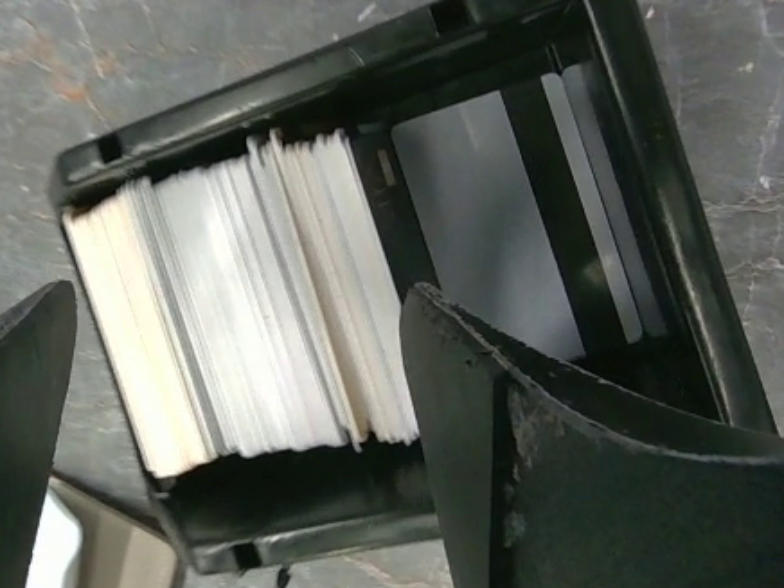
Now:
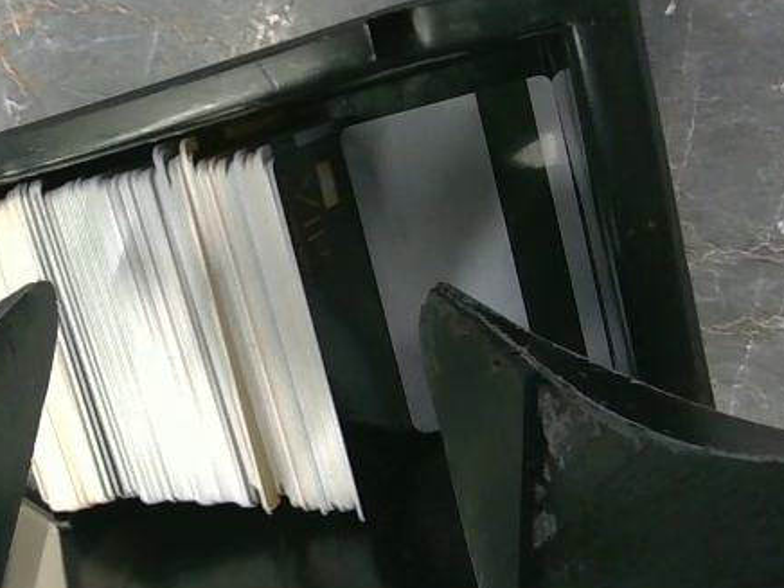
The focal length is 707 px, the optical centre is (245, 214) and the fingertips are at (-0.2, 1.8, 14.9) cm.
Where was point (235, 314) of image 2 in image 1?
[324, 273]
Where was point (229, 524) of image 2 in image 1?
[322, 468]
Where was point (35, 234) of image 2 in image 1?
[144, 222]
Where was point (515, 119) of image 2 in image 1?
[534, 111]
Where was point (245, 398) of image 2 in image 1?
[336, 347]
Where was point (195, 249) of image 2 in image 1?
[287, 218]
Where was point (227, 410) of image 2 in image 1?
[319, 362]
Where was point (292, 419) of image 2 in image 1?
[376, 360]
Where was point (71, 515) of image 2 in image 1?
[173, 479]
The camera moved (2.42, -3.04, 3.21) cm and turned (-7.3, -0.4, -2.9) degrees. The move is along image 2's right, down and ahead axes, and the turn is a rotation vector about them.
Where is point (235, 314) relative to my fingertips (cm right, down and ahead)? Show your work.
Match in image 1: (324, 273)
Lens distortion: small
Without the rotation = (324, 273) rotated by (7.3, 0.4, 2.9) degrees = (328, 187)
Parallax in y = 187 - 314 = -127 px
Pixels from centre = 187 - 214 = -27 px
Depth = (focal length * move down - pixels from centre * move ahead) / parallax = (707 * (-3.04) - (-27) * 3.21) / (-127) = (-2149.28 - (-86.67)) / (-127) = -2062.61 / (-127) = 16.2 cm
Right of the camera = (x - centre x) * depth / focal length = (235 - 245) * 16.2 / 707 = -0.2 cm
Down from the camera = (y - centre y) * depth / focal length = (314 - 214) * 16.2 / 707 = 2.3 cm
From the fingertips = (right, down, depth) - fingertips = (-0.2, 2.3, 16.2) - (-0.2, 1.8, 14.9) = (0.0, 0.5, 1.3) cm
Between the fingers? maybe
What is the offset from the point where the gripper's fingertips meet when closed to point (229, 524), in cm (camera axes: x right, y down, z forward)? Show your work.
Match in image 1: (322, 468)
Lens distortion: small
Without the rotation = (322, 468) rotated by (7.3, 0.4, 2.9) degrees = (314, 374)
Parallax in y = 374 - 524 = -150 px
Pixels from centre = 374 - 214 = 160 px
Depth = (focal length * move down - pixels from centre * move ahead) / parallax = (707 * (-3.04) - 160 * 3.21) / (-150) = (-2149.28 - 513.6) / (-150) = -2662.88 / (-150) = 17.8 cm
Right of the camera = (x - centre x) * depth / focal length = (229 - 245) * 17.8 / 707 = -0.4 cm
Down from the camera = (y - centre y) * depth / focal length = (524 - 214) * 17.8 / 707 = 7.8 cm
From the fingertips = (right, down, depth) - fingertips = (-0.4, 7.8, 17.8) - (-0.2, 1.8, 14.9) = (-0.2, 6.0, 2.9) cm
Between the fingers? no
